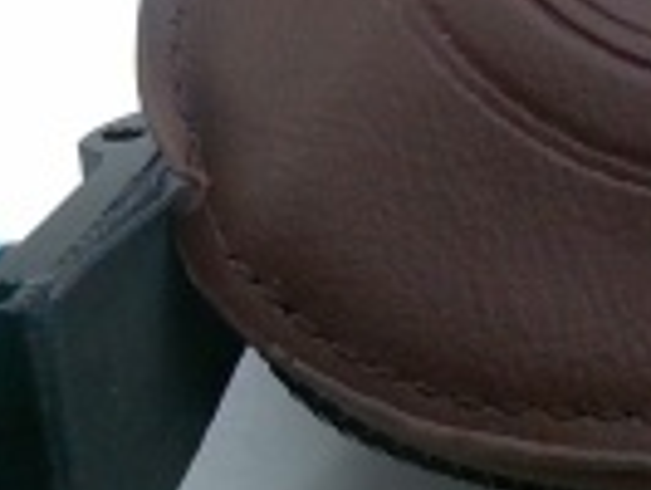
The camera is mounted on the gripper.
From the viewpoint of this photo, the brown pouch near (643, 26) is 7 centimeters away.
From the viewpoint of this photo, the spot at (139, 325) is 9 centimeters away.
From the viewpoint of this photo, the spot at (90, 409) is 8 centimeters away.
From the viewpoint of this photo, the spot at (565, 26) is 7 centimeters away.
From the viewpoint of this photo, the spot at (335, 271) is 8 centimeters away.
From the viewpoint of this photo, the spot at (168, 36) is 9 centimeters away.
